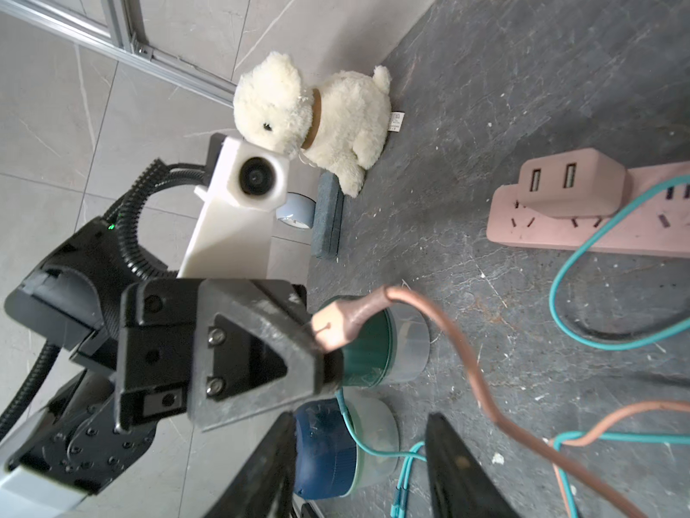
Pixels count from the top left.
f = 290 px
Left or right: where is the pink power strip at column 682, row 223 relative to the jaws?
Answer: right
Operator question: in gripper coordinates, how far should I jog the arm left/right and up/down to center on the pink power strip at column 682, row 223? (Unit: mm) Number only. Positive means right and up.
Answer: [162, 37]
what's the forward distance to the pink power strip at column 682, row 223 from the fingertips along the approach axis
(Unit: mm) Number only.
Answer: 79
